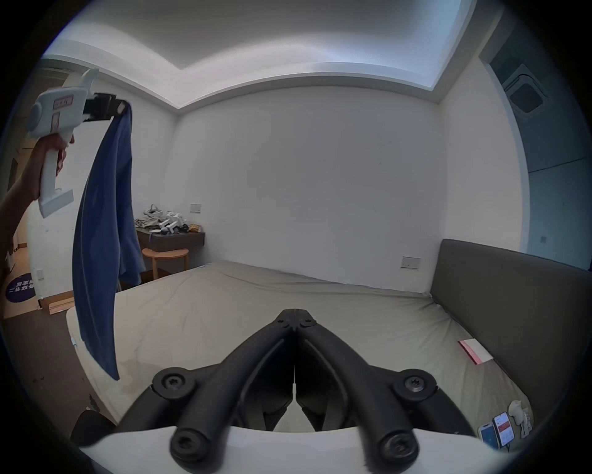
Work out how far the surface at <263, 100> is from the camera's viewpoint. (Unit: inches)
It's about 57in away.
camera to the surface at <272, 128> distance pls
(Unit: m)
About 1.46m.
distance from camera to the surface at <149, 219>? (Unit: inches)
Roughly 59in.
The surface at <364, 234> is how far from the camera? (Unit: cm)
134cm, roughly.
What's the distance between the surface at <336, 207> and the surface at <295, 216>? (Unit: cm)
Best guess: 35cm.
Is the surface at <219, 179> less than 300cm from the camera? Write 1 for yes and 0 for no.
1
